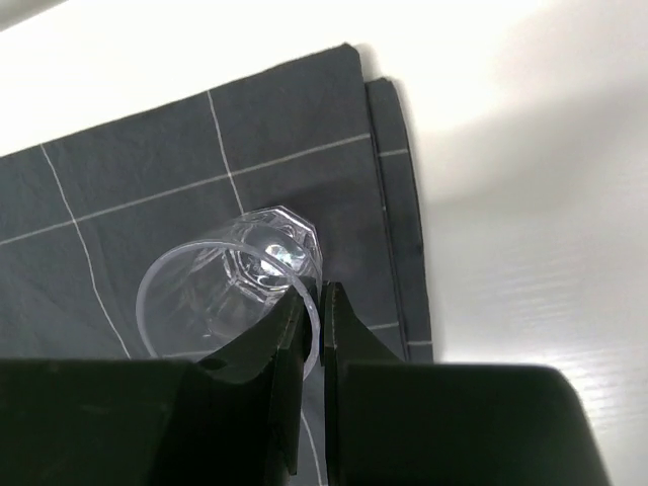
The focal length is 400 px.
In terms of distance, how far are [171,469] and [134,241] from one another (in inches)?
8.16

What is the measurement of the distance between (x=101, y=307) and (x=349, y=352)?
198 mm

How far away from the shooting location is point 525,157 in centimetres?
16.9

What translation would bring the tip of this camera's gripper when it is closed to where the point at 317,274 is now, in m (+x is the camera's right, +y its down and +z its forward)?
(-0.002, -0.003, 0.041)

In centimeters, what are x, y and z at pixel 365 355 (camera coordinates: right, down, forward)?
(0.6, 2.3, 8.0)

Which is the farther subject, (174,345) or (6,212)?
(6,212)

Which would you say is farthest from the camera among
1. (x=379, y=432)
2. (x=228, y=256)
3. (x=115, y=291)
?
(x=115, y=291)

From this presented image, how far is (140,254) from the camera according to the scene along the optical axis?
214 mm

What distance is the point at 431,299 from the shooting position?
189 mm

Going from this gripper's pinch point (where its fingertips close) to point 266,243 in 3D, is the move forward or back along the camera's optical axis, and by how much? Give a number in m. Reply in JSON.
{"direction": "forward", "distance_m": 0.039}

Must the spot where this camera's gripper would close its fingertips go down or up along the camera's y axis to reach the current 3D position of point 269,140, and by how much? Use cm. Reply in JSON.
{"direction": "up", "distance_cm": 6.6}

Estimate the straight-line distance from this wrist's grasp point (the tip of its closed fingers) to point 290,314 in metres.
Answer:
0.041

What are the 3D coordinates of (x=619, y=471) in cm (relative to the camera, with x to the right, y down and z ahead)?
(13.3, 10.8, 18.3)

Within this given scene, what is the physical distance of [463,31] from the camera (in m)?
0.166

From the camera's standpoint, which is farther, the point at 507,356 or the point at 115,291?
the point at 115,291

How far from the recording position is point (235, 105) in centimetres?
18.9

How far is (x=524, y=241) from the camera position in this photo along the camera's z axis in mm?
175

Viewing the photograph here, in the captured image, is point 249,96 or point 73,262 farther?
point 73,262

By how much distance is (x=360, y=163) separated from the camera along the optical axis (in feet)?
0.595

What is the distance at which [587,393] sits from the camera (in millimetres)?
181

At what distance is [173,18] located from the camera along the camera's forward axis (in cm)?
19.1

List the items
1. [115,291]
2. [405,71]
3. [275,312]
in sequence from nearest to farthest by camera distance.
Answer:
[275,312], [405,71], [115,291]

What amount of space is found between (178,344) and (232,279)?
4.3 centimetres

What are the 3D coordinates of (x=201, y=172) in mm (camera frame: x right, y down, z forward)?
(-65, -34, 198)

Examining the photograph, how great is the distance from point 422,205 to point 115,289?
173 millimetres

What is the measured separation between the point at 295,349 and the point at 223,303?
12.7 cm

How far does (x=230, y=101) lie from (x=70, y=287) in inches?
5.66
